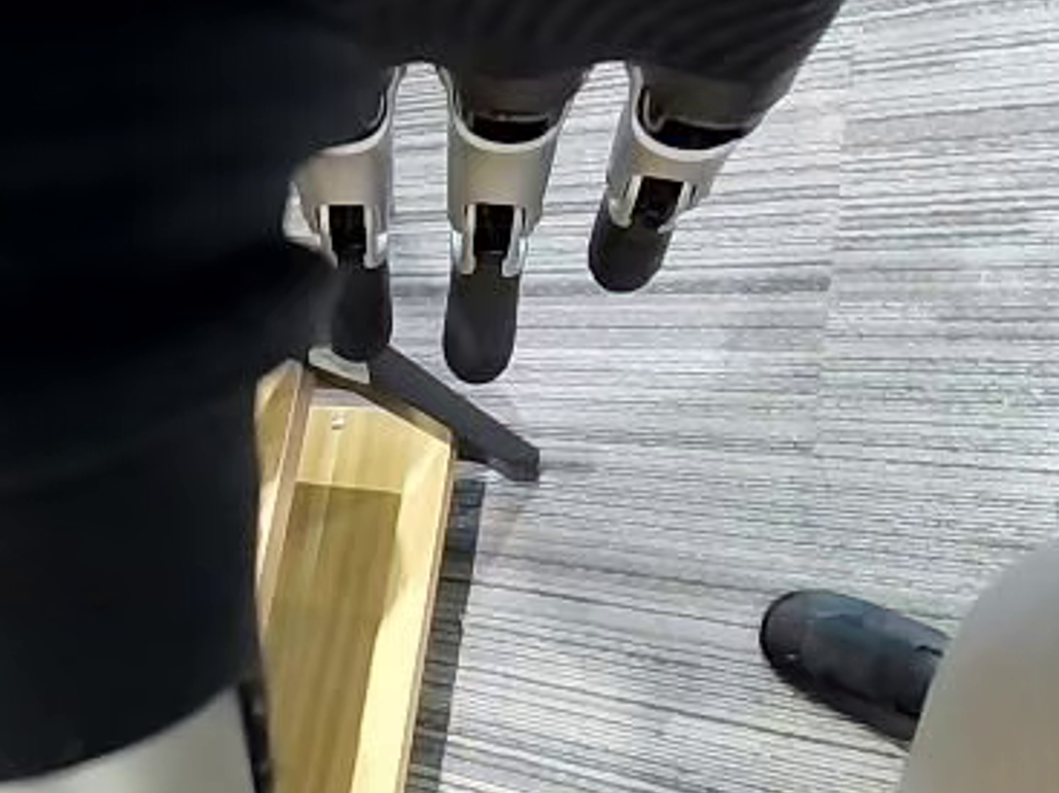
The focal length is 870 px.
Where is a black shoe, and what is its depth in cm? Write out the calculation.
Position in the image: (867, 661)
Endpoints: (827, 705), (867, 602)
Size in the image = √((867 - 827)² + (705 - 602)²) = 110 px
True size ≈ 6.4 cm
Depth = focal length × true size / size in the image = 870 × 6.4 / 110 = 50.6 cm
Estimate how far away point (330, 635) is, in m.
0.553
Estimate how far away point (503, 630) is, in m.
0.618
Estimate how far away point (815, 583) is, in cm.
53.6
